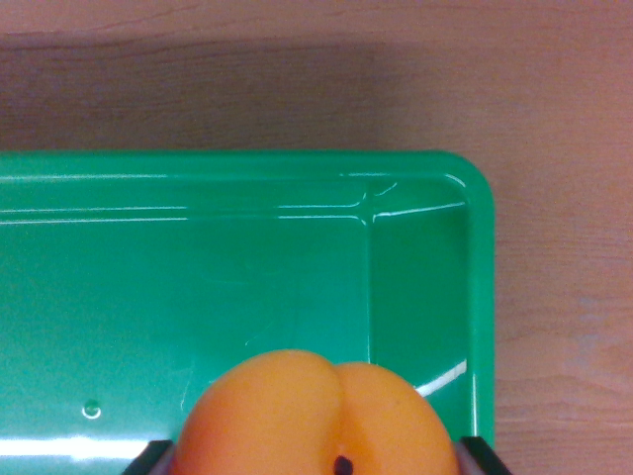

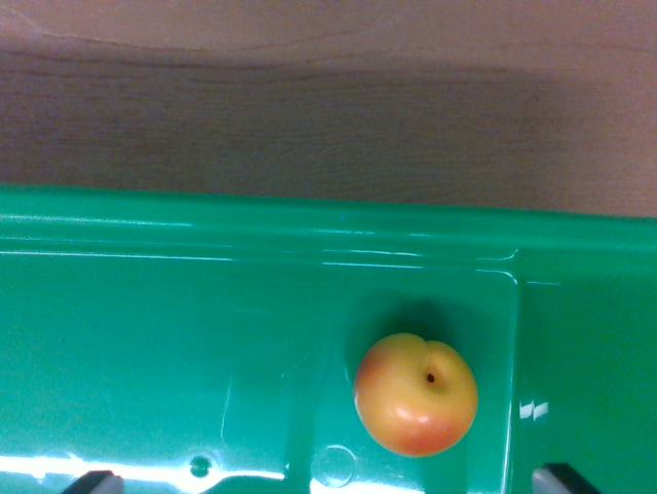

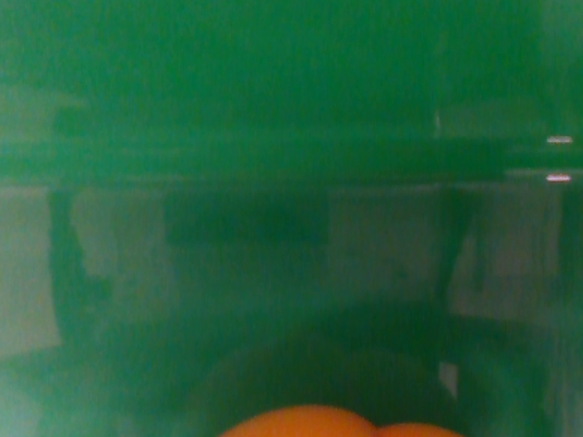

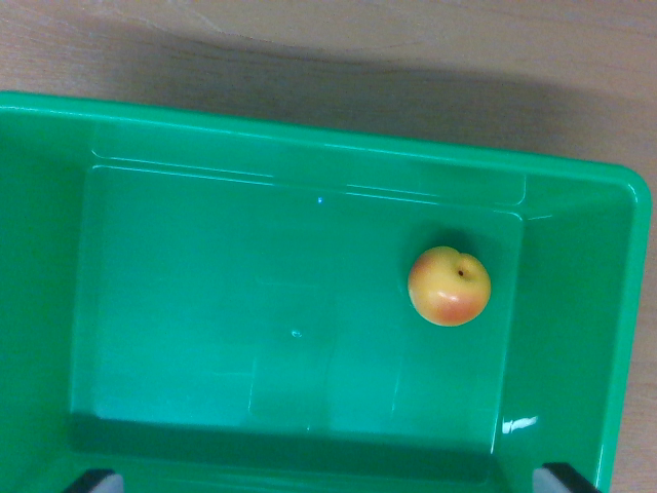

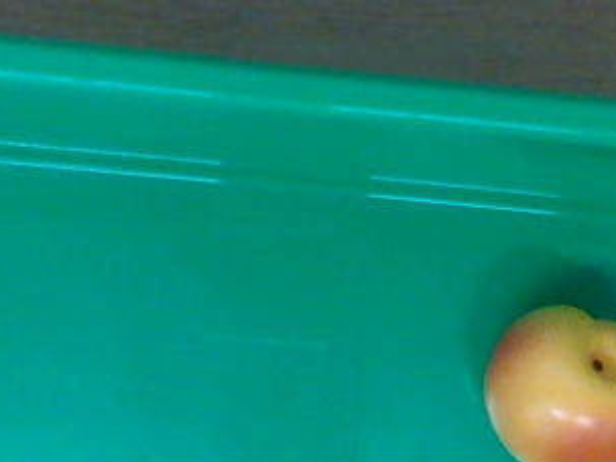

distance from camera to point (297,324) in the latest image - 461 millimeters
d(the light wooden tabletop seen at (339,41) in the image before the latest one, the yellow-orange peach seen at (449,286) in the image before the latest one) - 207 millimeters
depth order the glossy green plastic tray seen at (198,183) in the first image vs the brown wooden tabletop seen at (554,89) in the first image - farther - the brown wooden tabletop
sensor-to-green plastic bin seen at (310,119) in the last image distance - 341 millimeters
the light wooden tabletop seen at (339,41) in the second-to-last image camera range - 489 millimeters
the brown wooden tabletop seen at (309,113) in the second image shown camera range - 336 millimeters
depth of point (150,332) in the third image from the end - 157 millimeters
